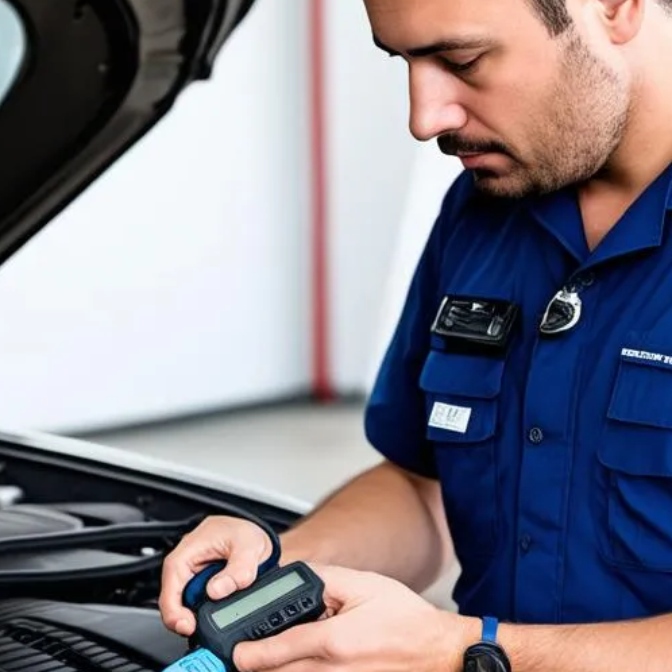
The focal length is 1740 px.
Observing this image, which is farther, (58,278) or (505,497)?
(58,278)

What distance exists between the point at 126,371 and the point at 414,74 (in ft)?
17.0

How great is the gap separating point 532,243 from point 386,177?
5601mm

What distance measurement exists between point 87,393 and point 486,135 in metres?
5.08

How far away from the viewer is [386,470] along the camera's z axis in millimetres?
1785

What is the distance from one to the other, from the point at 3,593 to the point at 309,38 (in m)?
4.96

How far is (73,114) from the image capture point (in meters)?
2.60

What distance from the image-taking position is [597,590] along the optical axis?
1428 mm

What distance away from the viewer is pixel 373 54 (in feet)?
23.2

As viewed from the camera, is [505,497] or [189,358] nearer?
[505,497]

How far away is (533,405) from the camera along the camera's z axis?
1.48 meters

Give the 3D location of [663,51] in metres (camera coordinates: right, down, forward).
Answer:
(0.26, -0.23, 1.43)

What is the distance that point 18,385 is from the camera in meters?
6.15

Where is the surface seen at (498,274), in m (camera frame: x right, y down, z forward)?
(0.15, -0.06, 1.60)

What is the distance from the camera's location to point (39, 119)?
2.59 m

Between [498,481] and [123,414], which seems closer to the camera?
[498,481]

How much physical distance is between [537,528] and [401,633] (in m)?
0.19

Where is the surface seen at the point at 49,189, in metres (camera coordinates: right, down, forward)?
(-0.44, -0.22, 2.64)

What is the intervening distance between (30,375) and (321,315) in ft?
4.94

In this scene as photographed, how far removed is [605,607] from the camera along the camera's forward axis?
1.42 meters

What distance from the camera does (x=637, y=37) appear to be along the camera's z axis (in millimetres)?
1403
